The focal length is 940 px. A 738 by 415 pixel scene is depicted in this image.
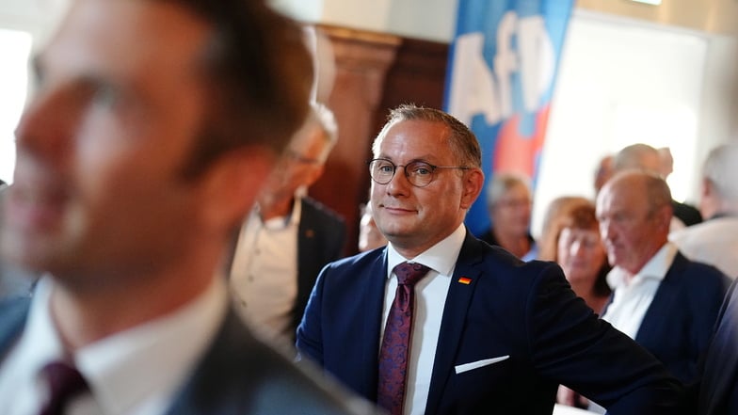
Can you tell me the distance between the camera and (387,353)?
176 centimetres

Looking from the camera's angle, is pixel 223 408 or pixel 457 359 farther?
pixel 457 359

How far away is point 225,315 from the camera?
2.17 feet

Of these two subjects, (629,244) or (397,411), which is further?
(629,244)

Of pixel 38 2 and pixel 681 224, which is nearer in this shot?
pixel 38 2

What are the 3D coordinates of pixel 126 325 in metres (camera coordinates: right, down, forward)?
(-0.16, 0.08, 0.62)

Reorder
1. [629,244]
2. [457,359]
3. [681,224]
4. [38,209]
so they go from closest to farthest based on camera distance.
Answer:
[38,209] < [457,359] < [629,244] < [681,224]

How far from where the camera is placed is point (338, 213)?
5652 mm

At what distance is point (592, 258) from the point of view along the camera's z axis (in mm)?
3471

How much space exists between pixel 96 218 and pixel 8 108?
5.6 inches

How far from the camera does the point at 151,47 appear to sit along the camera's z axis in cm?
57

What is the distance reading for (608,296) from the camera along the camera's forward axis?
3490 mm

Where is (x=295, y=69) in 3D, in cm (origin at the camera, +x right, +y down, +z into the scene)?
(-5, -9, 61)

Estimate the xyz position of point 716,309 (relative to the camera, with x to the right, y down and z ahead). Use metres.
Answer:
(0.94, 0.28, 2.55)

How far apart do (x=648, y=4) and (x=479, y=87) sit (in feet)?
7.89

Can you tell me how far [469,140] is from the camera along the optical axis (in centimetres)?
187

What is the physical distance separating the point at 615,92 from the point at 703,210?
4147 millimetres

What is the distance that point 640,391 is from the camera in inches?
70.2

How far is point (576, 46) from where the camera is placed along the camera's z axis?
7.40m

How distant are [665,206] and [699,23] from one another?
447 cm

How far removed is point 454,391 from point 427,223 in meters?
0.32

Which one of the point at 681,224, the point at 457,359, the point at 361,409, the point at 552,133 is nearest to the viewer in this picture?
the point at 361,409

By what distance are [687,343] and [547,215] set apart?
116 cm
